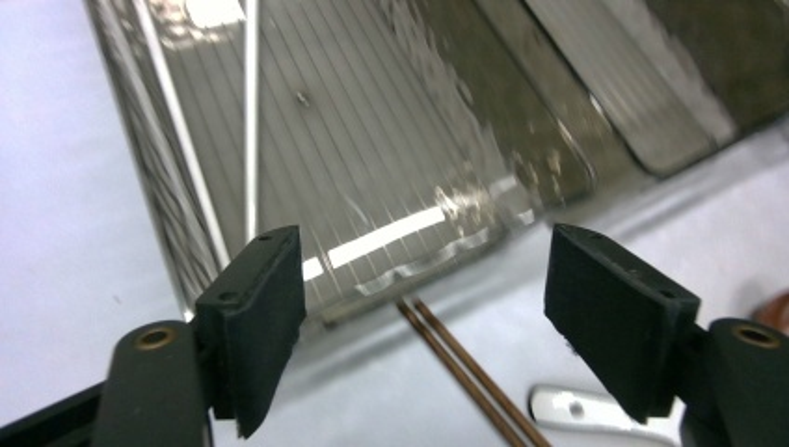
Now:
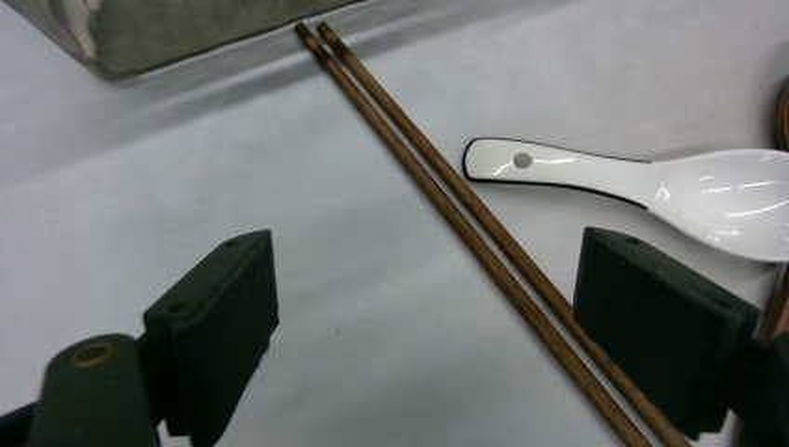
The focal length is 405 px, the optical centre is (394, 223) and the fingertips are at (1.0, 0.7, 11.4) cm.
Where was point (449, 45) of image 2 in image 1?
[510, 309]
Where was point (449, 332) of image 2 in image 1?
out of view
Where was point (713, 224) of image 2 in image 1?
out of view
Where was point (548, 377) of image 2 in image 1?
out of view
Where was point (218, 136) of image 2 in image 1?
[345, 399]
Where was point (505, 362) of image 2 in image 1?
out of view
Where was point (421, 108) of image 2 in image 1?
[494, 364]
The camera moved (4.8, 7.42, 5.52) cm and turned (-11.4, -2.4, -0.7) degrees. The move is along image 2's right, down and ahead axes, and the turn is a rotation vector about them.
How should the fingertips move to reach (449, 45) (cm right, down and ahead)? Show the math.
Same point in image 1: (510, 309)
Lens distortion: small
Corrected for the turn = (510, 309) rotated by (11.4, 2.4, 0.7) degrees = (525, 229)
Disparity in y = 229 − 45 = 184 px
Pixels from centre = 229 − 223 = 6 px
Depth = (focal length × move down − pixels from centre × move ahead) / disparity = (405 × 7.42 − 6 × 5.52) / 184 = (3005.1 − 33.12) / 184 = 2971.98 / 184 = 16.2 cm
Right of the camera = (x − centre x) × depth / focal length = (449 − 394) × 16.2 / 405 = 2.2 cm
Down from the camera = (y − centre y) × depth / focal length = (45 − 223) × 16.2 / 405 = -7.1 cm
From the fingertips = (right, down, depth) − fingertips = (2.2, -7.1, 16.2) − (1.0, 0.7, 11.4) = (1.2, -7.8, 4.8) cm
Is that point where the fingertips would close? no
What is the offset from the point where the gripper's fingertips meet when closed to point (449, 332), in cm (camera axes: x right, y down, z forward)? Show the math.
Same point in image 1: out of view, so can't triangulate
Depth ≈ 14.3 cm
Right of the camera = (x − centre x) × depth / focal length = (449 − 394) × 14.3 / 405 = 1.9 cm
Down from the camera = (y − centre y) × depth / focal length = (332 − 223) × 14.3 / 405 = 3.8 cm
From the fingertips = (right, down, depth) − fingertips = (1.9, 3.8, 14.3) − (1.0, 0.7, 11.4) = (0.9, 3.1, 2.9) cm
Is that point where the fingertips would close? no
